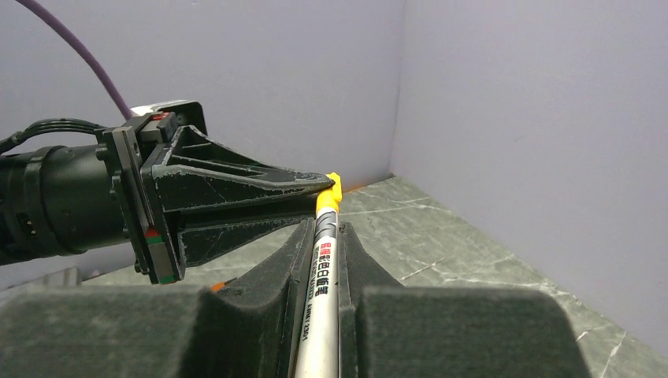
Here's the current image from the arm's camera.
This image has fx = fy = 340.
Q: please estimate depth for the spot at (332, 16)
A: 64.2 centimetres.
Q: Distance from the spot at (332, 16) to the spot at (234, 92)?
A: 23.4 centimetres.
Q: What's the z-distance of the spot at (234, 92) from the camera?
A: 61.2 centimetres.
